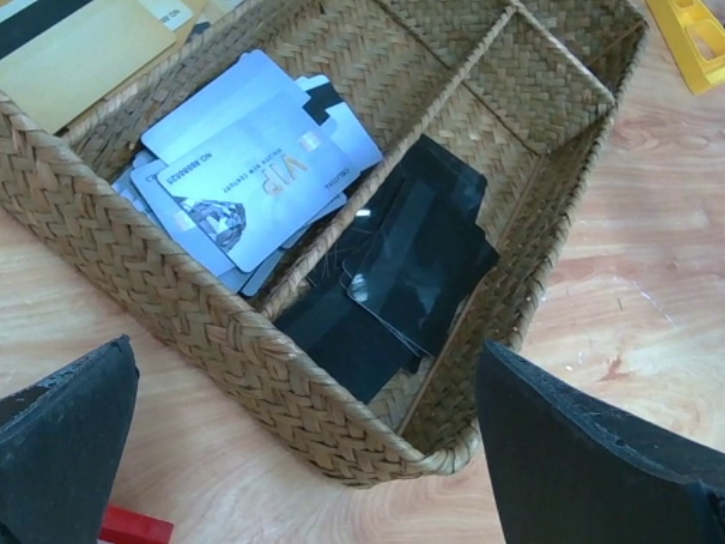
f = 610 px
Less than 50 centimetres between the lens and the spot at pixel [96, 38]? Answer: Yep.
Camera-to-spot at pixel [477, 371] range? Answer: 14.8 centimetres.
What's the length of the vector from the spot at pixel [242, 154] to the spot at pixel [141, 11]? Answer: 8.3 centimetres.
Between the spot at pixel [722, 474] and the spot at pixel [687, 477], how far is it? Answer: 0.5 centimetres.
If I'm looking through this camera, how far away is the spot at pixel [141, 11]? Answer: 26.9 centimetres.
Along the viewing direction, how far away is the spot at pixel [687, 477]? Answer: 7.6 centimetres.
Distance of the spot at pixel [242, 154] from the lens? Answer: 26.2 centimetres.
